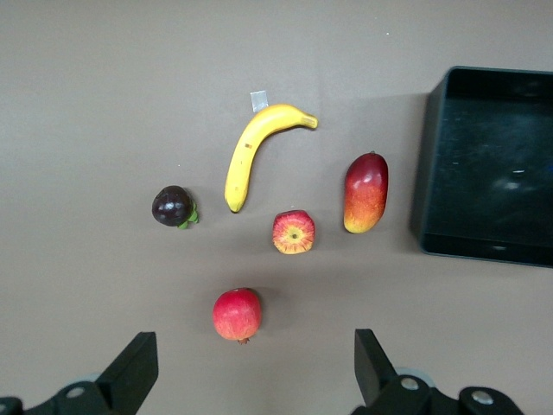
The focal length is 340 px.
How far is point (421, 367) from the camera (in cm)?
57.6
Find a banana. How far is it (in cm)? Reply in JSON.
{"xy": [279, 117], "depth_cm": 48.7}
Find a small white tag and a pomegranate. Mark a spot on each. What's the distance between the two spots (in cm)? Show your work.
Small white tag: at (260, 103), depth ≈ 51.7 cm
Pomegranate: at (237, 310), depth ≈ 50.9 cm
Offset in the image plane ≈ 32.0 cm
Depth offset = 51.7 − 50.9 = 0.8 cm
Distance = √(offset in the image plane² + depth offset²) = √(32.0² + 0.8²) = 32.0 cm
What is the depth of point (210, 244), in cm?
55.6
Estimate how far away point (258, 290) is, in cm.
56.6
